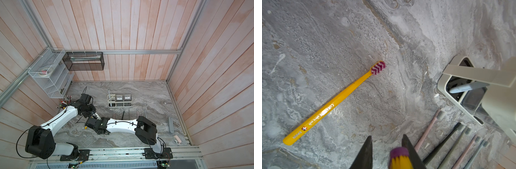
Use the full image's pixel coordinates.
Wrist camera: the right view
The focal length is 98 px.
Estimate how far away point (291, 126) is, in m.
0.142
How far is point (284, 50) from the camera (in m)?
0.117
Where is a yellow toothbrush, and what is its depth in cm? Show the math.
Position in the image: (334, 103)
Edge pixels: (285, 143), (384, 62)
Span in pixels = √((384 − 285)² + (143 − 62)²) = 128 px
Physical span ≈ 17.6 cm
Distance from the camera = focal length × physical span ÷ span in pixels = 98 × 17.6 ÷ 128 = 13.5 cm
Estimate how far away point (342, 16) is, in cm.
12.7
